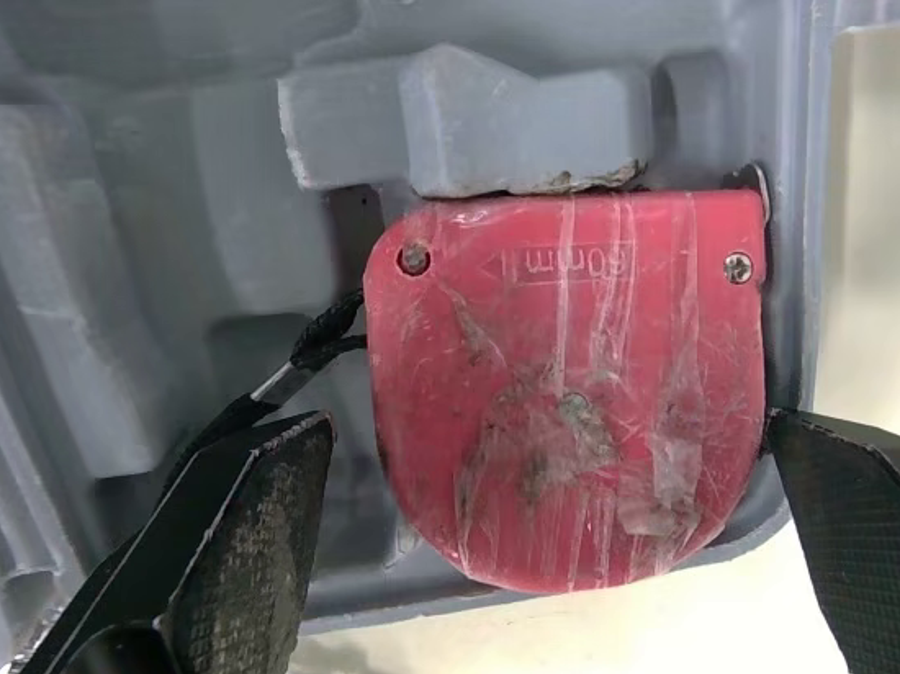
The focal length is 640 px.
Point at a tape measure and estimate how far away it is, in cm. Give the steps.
Pixel: (570, 385)
Opposite edges: (562, 197), (575, 589)
Span in pixels = √((575 - 562)² + (589 - 197)²) = 392 px
Physical span ≈ 5.6 cm
Distance from the camera = focal length · physical span / span in pixels = 640 · 5.6 / 392 = 9.1 cm
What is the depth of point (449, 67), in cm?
8.0
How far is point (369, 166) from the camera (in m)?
0.086
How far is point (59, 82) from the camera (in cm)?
8.2
